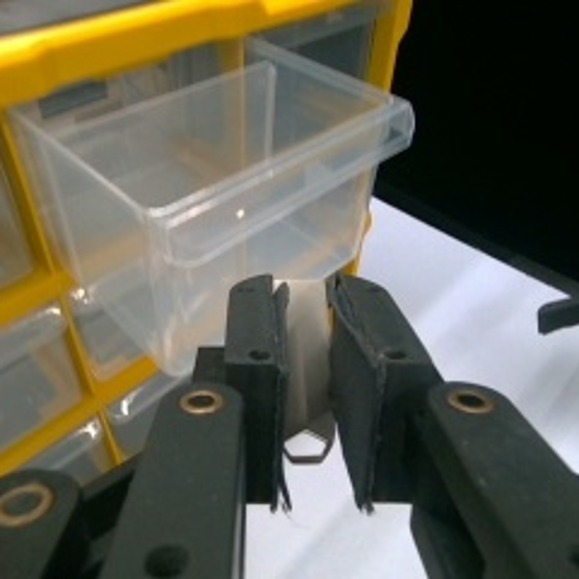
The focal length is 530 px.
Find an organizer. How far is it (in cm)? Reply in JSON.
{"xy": [182, 167], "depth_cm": 23.3}
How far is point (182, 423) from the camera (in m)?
0.067
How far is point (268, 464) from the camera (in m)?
0.081
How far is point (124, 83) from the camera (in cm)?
23.6
